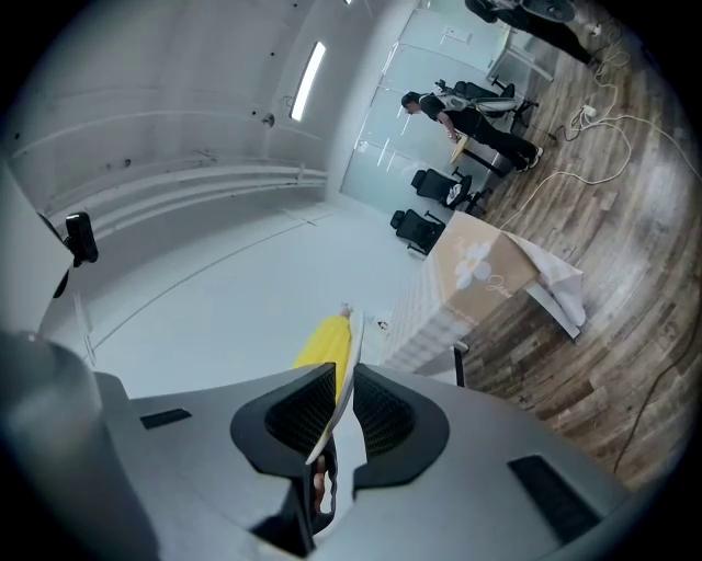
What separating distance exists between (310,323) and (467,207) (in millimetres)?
2938

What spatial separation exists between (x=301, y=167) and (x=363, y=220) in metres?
1.477

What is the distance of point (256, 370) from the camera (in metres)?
0.728

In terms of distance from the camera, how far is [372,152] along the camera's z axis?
251.8 cm

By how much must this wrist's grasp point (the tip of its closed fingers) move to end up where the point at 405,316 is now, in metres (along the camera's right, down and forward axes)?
(0.335, 0.140, 0.786)

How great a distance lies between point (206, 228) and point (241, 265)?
820 millimetres

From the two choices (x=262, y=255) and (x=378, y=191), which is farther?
(x=378, y=191)

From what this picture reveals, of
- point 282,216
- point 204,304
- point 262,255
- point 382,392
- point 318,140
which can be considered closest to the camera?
point 382,392

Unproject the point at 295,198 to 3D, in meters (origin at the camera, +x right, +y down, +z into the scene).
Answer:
(-1.004, -1.620, 2.920)

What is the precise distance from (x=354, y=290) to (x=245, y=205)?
6.868 ft

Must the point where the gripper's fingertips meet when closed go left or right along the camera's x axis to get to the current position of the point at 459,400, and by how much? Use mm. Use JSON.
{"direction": "right", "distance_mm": 57}

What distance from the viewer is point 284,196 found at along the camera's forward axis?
2799 millimetres

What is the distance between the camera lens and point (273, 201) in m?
2.492

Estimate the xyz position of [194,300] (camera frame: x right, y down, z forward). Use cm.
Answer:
(-101.0, 12.3, 85.6)

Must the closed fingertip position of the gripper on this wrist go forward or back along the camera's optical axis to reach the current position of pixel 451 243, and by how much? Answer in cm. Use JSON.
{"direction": "forward", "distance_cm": 60.9}

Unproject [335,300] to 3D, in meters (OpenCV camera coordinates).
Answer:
(-0.096, 0.147, 1.279)

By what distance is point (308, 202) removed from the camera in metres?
2.976

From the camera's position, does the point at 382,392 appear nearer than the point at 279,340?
Yes

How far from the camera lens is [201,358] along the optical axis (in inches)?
25.52

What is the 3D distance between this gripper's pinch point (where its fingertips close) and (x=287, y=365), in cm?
86.7

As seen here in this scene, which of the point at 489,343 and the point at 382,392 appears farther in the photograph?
the point at 489,343

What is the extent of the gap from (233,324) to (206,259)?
733mm

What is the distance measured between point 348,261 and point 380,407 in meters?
1.715

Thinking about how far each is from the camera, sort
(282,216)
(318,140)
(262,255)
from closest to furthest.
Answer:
(262,255), (282,216), (318,140)

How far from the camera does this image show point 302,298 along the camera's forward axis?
1189 mm

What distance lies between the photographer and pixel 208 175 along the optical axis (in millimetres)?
1113

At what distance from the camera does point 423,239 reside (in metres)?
2.597
